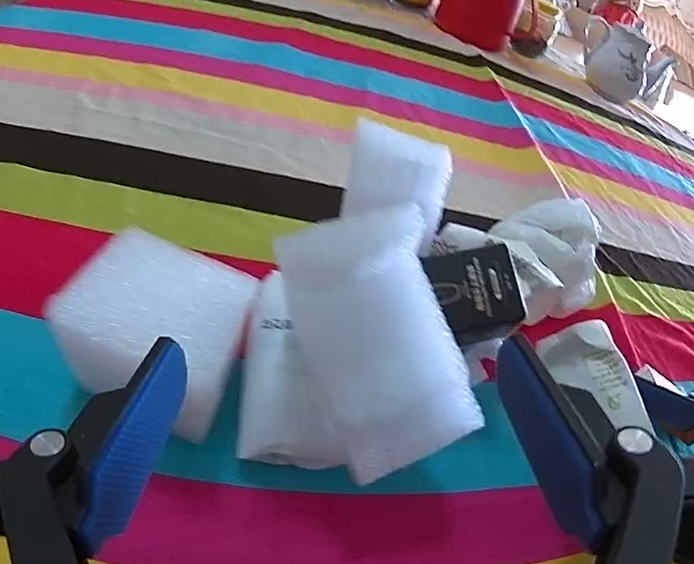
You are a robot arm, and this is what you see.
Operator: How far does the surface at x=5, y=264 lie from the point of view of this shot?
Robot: Somewhere near 8.6 in.
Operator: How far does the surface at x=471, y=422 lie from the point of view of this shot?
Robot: Somewhere near 7.1 in.
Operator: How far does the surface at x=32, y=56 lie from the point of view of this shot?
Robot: Somewhere near 13.9 in.
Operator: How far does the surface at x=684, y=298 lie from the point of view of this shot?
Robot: Somewhere near 15.8 in.
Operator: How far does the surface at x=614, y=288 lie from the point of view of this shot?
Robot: Somewhere near 14.6 in.
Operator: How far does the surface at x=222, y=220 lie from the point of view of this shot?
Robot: Somewhere near 11.6 in.
